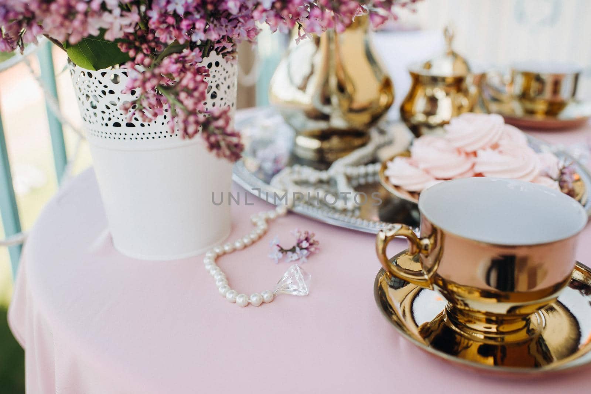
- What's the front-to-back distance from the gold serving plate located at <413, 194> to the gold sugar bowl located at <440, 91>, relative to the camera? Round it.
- Roughly 12 centimeters
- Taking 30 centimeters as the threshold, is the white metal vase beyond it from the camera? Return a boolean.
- True
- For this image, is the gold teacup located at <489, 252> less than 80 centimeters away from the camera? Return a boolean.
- True
